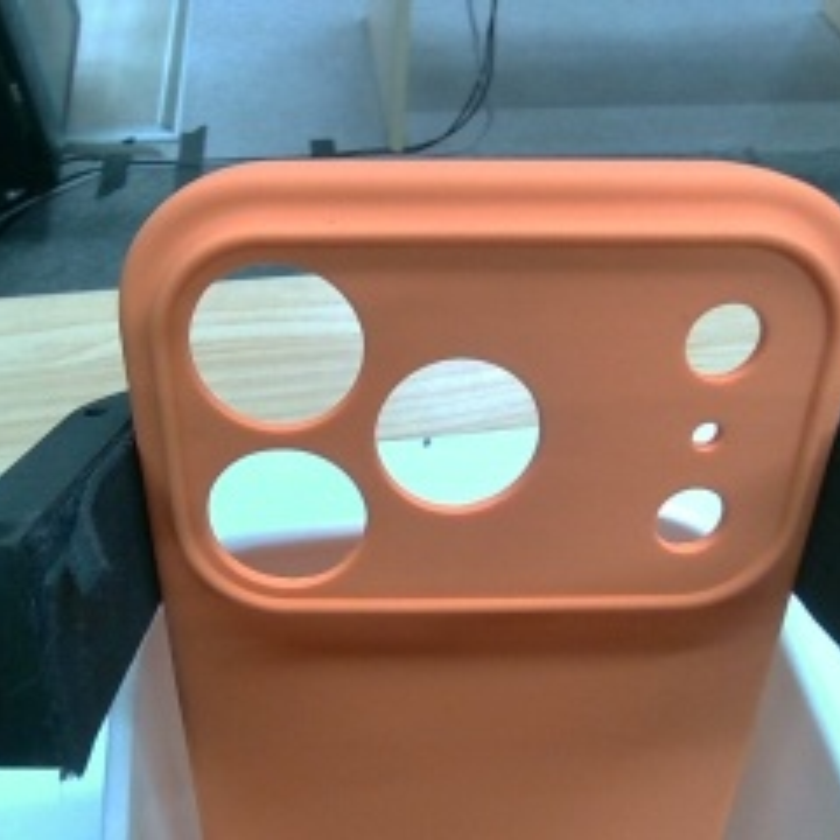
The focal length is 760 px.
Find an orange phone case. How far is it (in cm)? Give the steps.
Position in the image: (491, 526)
Edges: (148, 500), (813, 500)
Span in pixels = 813 - 148 = 665 px
Real span: about 7.5 cm
Distance from the camera = focal length * real span / span in pixels = 760 * 7.5 / 665 = 8.6 cm
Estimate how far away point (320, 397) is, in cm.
28.1
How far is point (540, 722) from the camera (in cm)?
9.6
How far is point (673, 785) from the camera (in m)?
0.101
